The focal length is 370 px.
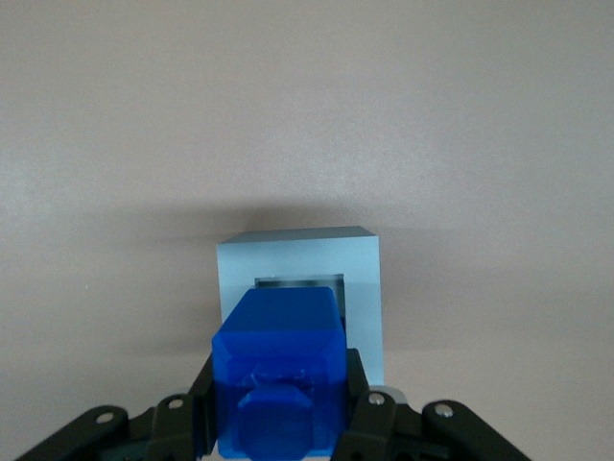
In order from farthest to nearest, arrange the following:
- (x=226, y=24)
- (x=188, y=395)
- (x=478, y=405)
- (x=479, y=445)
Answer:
1. (x=478, y=405)
2. (x=226, y=24)
3. (x=188, y=395)
4. (x=479, y=445)

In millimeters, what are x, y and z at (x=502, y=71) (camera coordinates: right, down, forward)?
(143, -119, 274)

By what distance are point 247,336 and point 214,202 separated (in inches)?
6.87

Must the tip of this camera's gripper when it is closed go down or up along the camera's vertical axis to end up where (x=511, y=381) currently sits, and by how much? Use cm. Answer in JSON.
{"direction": "down", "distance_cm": 6.7}

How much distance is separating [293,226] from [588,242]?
230 mm

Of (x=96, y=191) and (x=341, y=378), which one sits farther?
(x=96, y=191)

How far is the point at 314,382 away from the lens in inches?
4.70

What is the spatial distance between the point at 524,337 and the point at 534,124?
16.6cm

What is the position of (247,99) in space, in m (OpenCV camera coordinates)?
(-0.047, -0.098, 0.275)

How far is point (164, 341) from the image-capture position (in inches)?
11.42

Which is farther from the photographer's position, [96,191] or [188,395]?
[96,191]

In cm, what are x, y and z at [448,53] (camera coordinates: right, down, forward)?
(10.2, -13.2, 27.3)

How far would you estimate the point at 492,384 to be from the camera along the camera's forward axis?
11.57 inches

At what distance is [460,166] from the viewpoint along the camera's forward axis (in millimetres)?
280

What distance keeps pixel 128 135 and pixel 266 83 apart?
11.1 cm

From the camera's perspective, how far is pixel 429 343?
291 millimetres

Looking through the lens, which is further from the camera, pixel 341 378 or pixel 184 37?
pixel 184 37

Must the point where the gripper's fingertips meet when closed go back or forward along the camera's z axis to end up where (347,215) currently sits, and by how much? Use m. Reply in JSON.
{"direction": "forward", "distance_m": 0.128}

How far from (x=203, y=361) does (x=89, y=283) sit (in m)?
0.108

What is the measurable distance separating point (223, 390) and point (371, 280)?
110mm

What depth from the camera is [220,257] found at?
0.671ft

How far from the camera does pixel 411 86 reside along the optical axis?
0.901 feet

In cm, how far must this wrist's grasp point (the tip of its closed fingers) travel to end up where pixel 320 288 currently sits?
4.3

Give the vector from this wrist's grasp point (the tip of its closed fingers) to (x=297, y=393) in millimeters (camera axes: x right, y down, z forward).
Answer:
(6, -3, -41)

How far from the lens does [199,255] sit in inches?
11.21

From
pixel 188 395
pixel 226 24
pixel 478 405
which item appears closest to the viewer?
pixel 188 395

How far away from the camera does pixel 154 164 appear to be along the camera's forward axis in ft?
0.914
